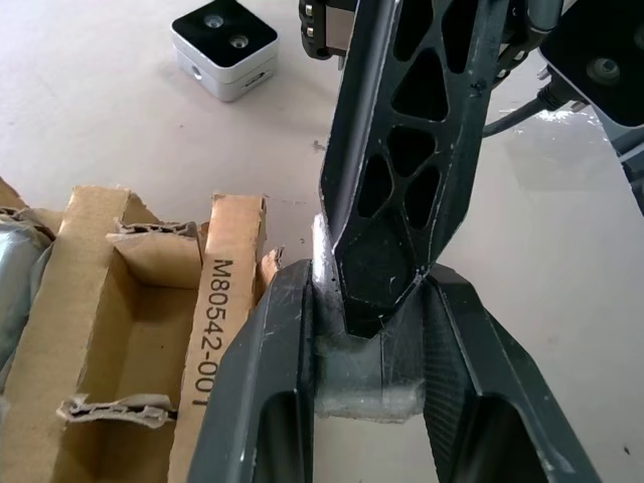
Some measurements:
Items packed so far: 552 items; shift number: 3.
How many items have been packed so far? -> 552 items
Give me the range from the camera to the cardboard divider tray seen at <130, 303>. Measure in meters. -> 0.136 metres
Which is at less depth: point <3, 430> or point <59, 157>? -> Point <3, 430>
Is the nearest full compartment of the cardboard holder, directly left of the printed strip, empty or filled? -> The compartment is empty.
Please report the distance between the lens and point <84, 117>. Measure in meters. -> 0.174 metres
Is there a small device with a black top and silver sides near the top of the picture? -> Yes, a small device with a black top and silver sides is near the top.
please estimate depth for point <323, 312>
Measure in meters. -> 0.081 metres
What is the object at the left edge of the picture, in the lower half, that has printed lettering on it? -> A cardboard divider tray
